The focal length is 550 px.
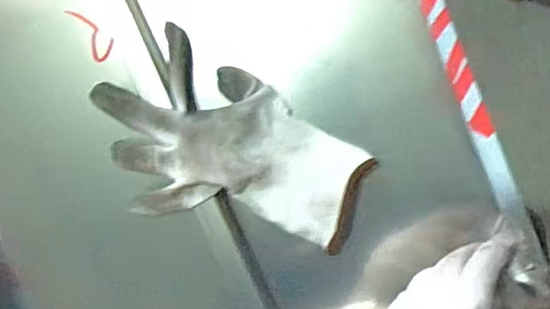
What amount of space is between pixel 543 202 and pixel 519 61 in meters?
0.263

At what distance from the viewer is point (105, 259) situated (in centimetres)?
76.7

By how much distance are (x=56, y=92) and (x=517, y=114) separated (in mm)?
786

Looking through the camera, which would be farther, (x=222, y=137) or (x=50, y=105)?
(x=50, y=105)

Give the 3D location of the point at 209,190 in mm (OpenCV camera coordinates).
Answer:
(-46, 25, 385)

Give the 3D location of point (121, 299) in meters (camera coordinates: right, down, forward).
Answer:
(-0.215, 0.203, 0.769)

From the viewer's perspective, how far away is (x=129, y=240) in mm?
810

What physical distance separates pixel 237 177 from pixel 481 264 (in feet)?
0.540

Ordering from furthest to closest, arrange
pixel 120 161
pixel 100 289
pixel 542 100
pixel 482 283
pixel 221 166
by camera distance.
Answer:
pixel 542 100 → pixel 100 289 → pixel 120 161 → pixel 221 166 → pixel 482 283

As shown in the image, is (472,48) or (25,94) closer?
(25,94)

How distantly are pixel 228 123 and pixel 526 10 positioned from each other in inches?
31.15

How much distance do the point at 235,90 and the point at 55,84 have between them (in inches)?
16.56

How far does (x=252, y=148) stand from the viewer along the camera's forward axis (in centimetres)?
39.7

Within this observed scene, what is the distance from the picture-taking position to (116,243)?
2.592 ft

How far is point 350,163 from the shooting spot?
15.22 inches

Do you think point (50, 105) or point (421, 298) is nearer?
point (421, 298)

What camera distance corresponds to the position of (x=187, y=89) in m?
0.400

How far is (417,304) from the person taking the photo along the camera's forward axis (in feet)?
1.133

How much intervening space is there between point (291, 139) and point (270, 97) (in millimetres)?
34

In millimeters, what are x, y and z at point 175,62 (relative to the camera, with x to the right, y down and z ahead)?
(-70, -65, 389)

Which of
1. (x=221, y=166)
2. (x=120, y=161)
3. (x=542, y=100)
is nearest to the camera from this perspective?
(x=221, y=166)

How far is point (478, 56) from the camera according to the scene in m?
1.008

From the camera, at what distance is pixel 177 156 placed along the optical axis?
375 millimetres
